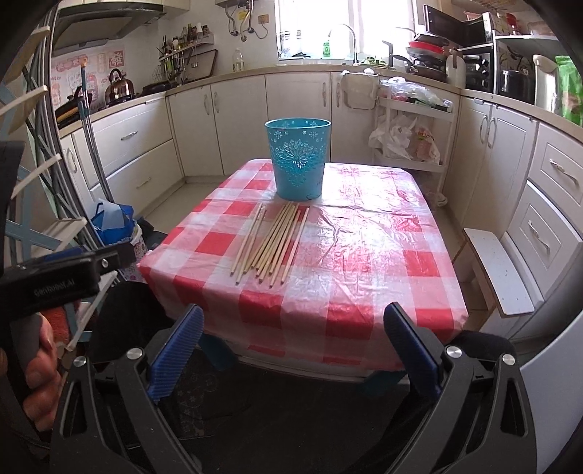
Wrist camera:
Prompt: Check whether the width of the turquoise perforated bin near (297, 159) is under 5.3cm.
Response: nope

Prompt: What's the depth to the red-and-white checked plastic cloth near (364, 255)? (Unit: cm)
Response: approx. 32.7cm

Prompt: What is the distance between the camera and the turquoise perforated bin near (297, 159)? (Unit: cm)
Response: approx. 40.1cm

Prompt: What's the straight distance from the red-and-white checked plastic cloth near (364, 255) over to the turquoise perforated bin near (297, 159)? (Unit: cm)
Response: approx. 21.6cm

